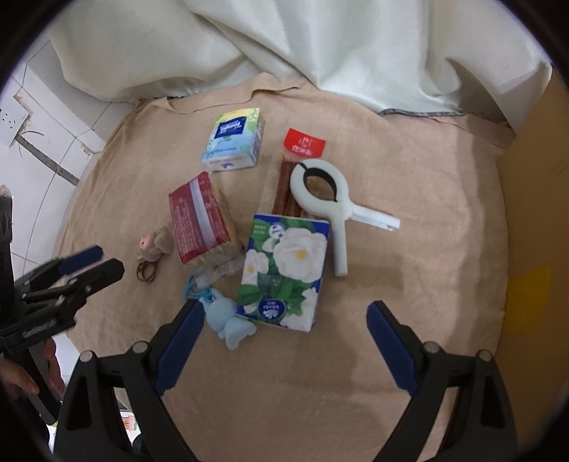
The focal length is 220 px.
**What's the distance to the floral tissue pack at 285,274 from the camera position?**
5.3 in from the camera.

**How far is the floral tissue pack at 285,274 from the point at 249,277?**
They're about 0.9 in apart.

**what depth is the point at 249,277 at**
Close to 5.5 in.

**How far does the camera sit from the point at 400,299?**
The point at 400,299 sits about 5.5 in away.

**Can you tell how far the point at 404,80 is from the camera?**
Its depth is about 7.2 in.

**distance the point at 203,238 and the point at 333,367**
Best guess: 5.1 in.

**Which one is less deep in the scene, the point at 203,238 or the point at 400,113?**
The point at 203,238, I think.

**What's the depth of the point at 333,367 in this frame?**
Maybe 5.3 in.

